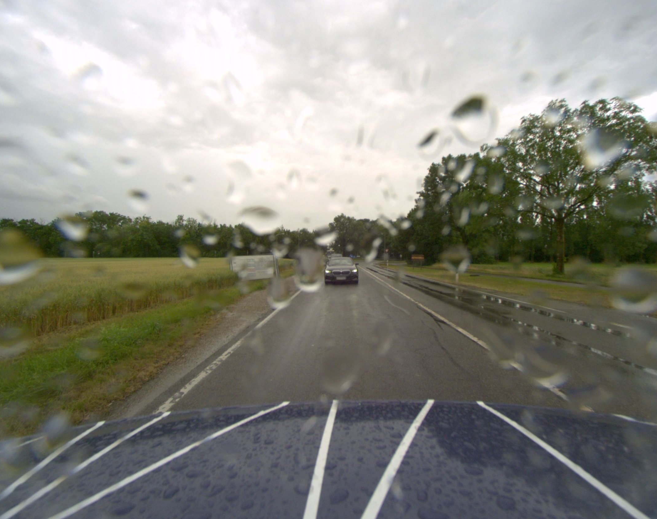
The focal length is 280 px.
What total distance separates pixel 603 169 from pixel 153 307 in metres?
28.6

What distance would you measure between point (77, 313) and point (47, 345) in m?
1.59

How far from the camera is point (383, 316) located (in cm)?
766

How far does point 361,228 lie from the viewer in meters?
76.6

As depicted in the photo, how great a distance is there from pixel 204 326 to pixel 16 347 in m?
3.72

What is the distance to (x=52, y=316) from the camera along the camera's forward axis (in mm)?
7371

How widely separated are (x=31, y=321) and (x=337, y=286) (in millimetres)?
11011

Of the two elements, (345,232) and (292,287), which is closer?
(292,287)

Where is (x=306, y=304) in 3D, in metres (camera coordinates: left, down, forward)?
(0.73, 1.53, 9.53)

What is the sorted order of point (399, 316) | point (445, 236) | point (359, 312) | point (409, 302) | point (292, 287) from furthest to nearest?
1. point (445, 236)
2. point (292, 287)
3. point (409, 302)
4. point (359, 312)
5. point (399, 316)

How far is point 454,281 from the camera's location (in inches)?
726

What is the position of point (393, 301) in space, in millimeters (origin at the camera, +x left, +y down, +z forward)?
(-2329, 1471, 9909)

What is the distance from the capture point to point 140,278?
13.4m

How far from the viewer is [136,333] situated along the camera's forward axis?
6295 millimetres

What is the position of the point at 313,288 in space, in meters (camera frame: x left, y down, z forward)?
(0.74, 1.50, 14.58)

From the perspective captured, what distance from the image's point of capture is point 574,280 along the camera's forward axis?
1790 cm

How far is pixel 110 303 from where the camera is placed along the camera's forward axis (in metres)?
8.66

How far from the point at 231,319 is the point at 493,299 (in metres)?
9.33

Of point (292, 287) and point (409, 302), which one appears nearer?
point (409, 302)

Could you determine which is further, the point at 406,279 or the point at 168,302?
the point at 406,279

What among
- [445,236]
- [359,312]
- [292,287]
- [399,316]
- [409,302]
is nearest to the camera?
[399,316]

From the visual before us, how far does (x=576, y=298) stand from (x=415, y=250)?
37.5m

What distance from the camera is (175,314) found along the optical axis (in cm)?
831
